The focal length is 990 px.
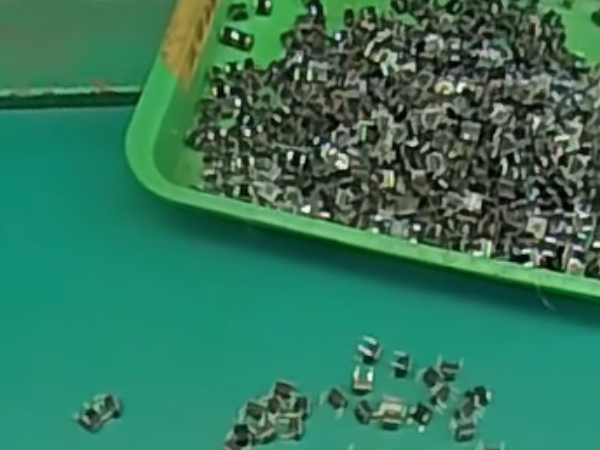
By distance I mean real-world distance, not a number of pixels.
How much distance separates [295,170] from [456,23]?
94 millimetres

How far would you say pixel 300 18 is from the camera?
39.4 cm

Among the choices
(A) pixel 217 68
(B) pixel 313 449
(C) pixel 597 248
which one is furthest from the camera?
(A) pixel 217 68

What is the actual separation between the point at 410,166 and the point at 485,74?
5.0 centimetres

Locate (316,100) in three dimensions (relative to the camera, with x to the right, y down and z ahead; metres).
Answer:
(0.006, -0.045, 0.366)

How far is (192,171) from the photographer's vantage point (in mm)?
360

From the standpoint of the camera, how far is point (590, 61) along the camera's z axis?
1.268ft

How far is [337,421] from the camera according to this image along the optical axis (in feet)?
1.015

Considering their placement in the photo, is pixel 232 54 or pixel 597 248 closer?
pixel 597 248

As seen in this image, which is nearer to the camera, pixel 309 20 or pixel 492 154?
pixel 492 154

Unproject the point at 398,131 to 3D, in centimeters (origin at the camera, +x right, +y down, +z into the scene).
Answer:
(3.4, -3.2, 35.0)

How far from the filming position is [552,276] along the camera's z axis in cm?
32.1

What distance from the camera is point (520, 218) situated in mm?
331

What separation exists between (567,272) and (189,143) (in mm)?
141

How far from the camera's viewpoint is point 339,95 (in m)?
0.365

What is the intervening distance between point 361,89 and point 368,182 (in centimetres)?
4.1

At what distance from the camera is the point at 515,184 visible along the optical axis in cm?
33.4

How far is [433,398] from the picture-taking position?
1.033 ft

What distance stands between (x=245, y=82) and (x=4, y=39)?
97mm

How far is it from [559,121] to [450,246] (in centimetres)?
6.7

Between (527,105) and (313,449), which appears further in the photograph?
(527,105)

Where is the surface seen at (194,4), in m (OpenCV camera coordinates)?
(-0.038, -0.080, 0.372)

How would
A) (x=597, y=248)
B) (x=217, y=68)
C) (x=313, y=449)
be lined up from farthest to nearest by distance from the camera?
1. (x=217, y=68)
2. (x=597, y=248)
3. (x=313, y=449)
